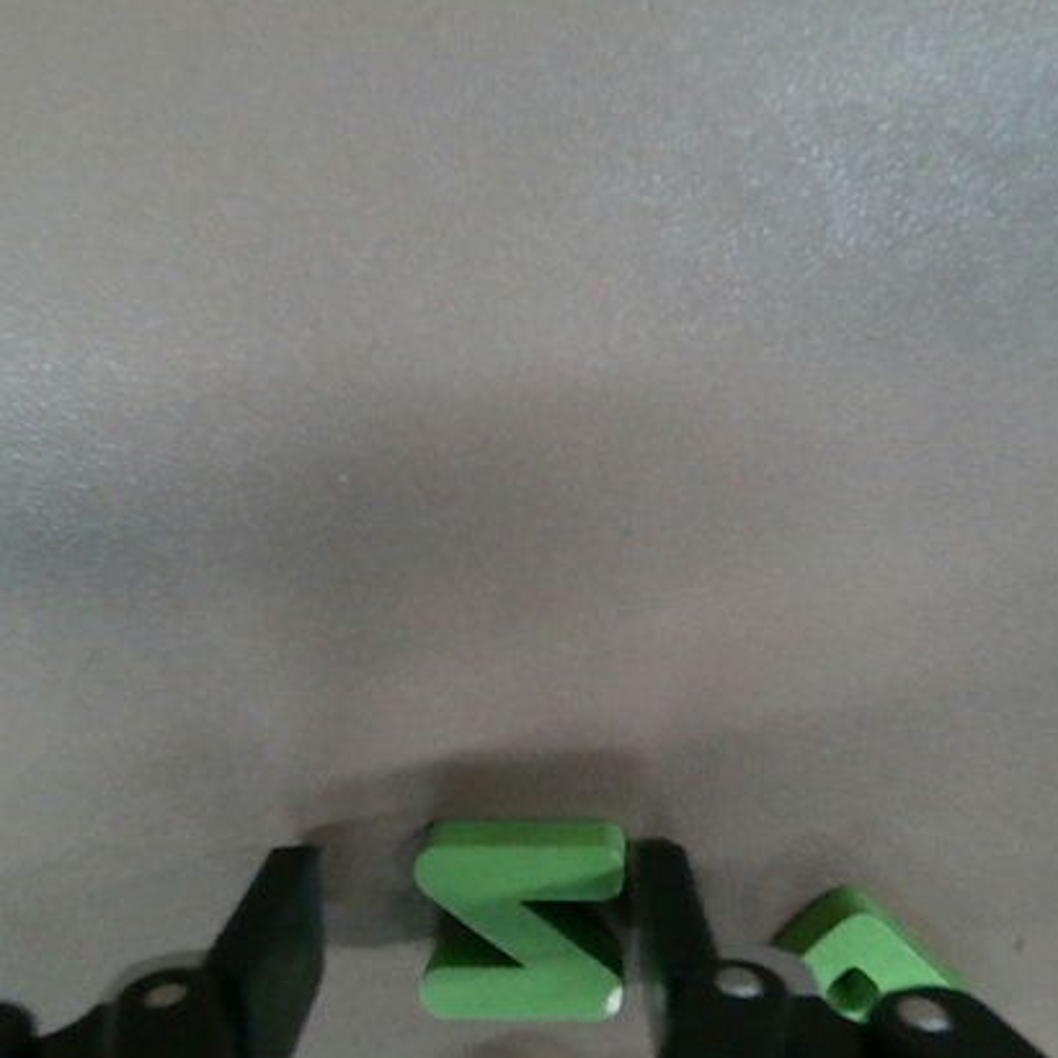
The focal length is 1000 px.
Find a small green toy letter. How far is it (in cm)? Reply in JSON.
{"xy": [527, 950], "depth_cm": 15.3}
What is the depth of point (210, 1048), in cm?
10.3
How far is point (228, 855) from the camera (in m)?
0.159
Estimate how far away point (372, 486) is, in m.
0.146
